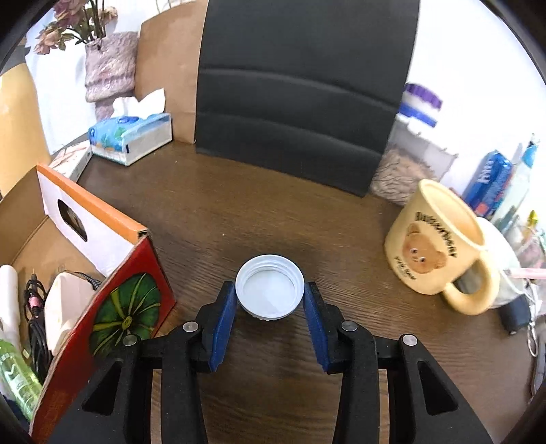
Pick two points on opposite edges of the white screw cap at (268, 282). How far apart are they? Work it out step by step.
True span ≈ 3.8 cm
Edges: (265, 254), (274, 320)
Span in the image = √((274 − 265)² + (320 − 254)²) = 67 px
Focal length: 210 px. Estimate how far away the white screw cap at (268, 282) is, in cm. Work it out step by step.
Distance from the camera = focal length × true span ÷ span in the image = 210 × 3.8 ÷ 67 = 11.9 cm
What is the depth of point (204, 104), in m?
0.232
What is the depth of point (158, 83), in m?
0.261
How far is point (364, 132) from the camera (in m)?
0.204
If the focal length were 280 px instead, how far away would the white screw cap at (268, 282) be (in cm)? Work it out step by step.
Distance from the camera = focal length × true span ÷ span in the image = 280 × 3.8 ÷ 67 = 15.9 cm
